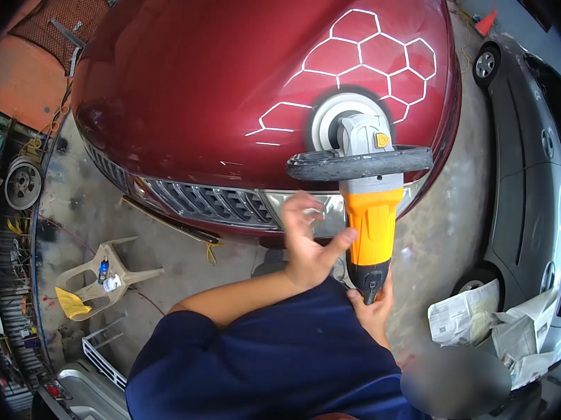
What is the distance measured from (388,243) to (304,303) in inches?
6.47

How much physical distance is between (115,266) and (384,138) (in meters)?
1.60

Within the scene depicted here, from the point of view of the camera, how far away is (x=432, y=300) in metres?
1.27

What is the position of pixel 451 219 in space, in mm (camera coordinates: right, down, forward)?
(1403, 72, 1361)

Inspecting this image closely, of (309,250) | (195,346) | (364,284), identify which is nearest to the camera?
(195,346)

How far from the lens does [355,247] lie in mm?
315

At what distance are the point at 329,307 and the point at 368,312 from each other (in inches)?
3.45

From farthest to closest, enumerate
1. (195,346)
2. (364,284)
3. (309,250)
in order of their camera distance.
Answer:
(364,284) > (309,250) > (195,346)

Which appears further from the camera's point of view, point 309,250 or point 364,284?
point 364,284

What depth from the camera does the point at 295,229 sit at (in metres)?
0.31

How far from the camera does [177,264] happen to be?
1.49 m

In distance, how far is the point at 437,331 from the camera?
103.5 cm

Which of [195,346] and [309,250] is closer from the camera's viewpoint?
[195,346]

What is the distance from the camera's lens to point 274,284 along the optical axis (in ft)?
1.07

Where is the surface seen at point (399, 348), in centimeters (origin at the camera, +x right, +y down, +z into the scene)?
(97.6, 112.7, 129.6)

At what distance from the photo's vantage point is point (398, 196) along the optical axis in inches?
10.42

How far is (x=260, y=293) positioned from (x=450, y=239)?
1754 millimetres

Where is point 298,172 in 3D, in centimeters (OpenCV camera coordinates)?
(2.0, -4.0, 22.8)

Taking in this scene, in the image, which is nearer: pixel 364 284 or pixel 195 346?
pixel 195 346

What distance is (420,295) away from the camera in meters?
1.28

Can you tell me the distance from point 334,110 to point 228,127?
1308 millimetres

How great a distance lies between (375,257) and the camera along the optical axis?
12.14 inches

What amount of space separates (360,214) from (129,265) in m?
1.98
